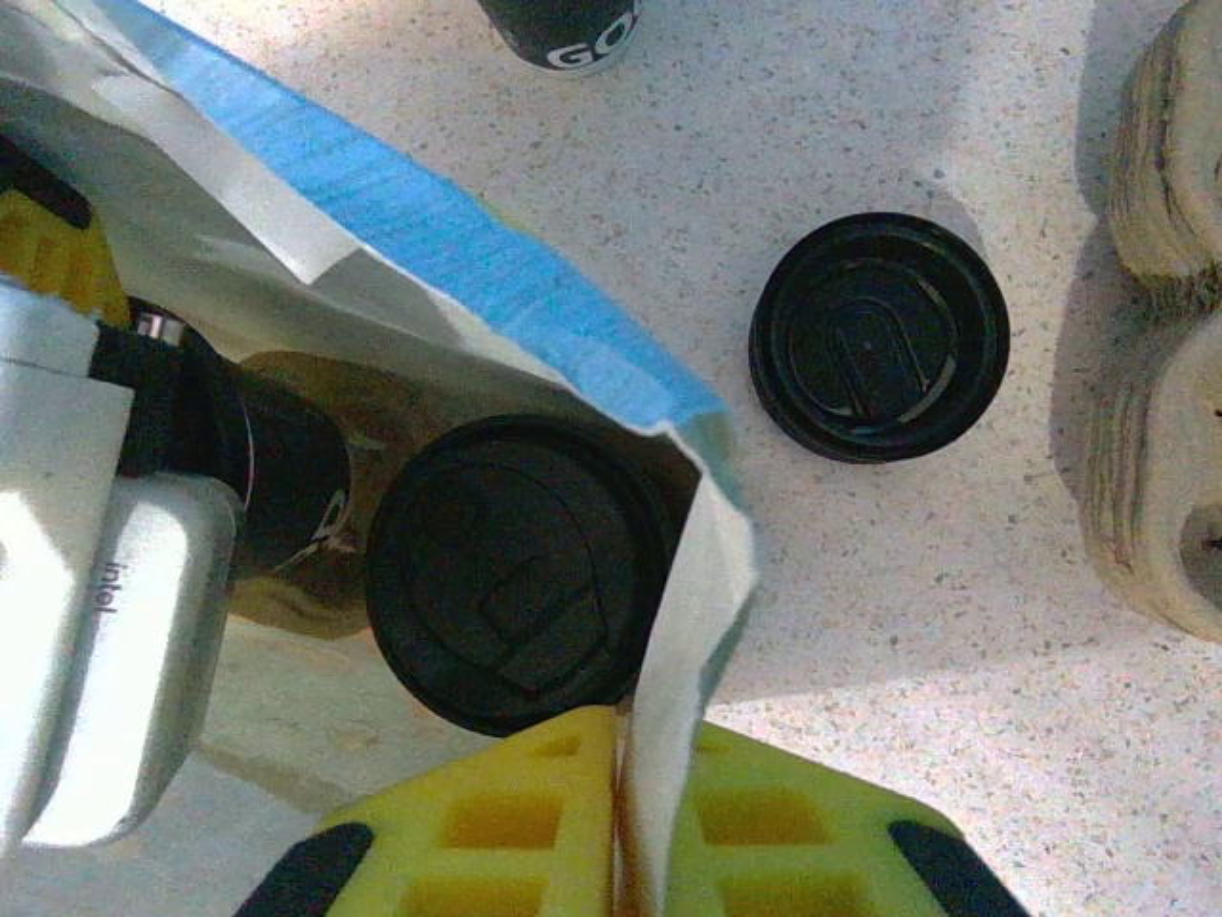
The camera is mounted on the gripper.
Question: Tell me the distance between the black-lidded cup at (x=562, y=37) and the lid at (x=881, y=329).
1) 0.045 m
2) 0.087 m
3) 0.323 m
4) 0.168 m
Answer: 4

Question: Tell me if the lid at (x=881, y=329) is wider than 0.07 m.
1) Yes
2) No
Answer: 1

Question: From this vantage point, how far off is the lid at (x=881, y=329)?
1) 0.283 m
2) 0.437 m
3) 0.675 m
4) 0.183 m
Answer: 1

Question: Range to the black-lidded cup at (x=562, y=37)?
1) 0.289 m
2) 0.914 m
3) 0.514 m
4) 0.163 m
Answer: 1

